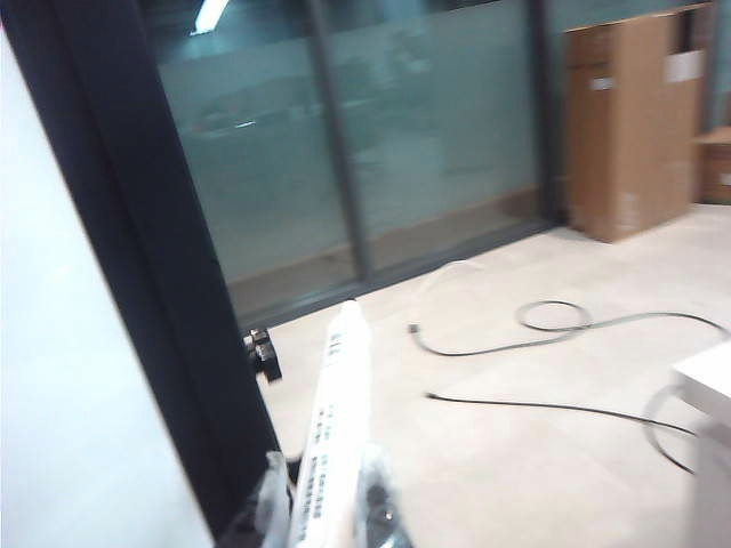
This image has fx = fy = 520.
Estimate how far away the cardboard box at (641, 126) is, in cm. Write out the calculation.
Real size ≈ 59.1 cm
Edge pixels: (565, 126), (696, 126)
Size in pixels = 696 - 565 = 131 px
Depth = focal length · real size / size in pixels = 520 · 59.1 / 131 = 234.6 cm
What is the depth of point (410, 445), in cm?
145.0
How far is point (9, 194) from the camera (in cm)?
15.8
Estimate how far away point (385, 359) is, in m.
1.900
